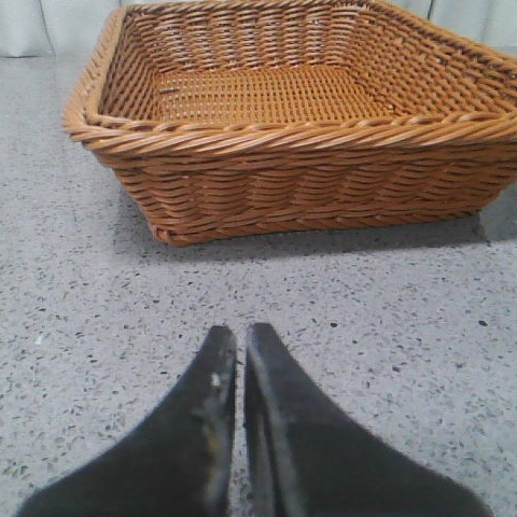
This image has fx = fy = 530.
Could you work out how far sideways the hand needs to shift to line up with the brown wicker basket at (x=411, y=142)? Tell me briefly.
7.0 cm to the right or so.
In the wrist camera image, does the gripper need to move up or down to point straight at the brown wicker basket? Answer in a sentence.
Head up to aim at the brown wicker basket.
Is the gripper going to be short of the brown wicker basket even after moving 7 cm in the direction it points?
Yes.
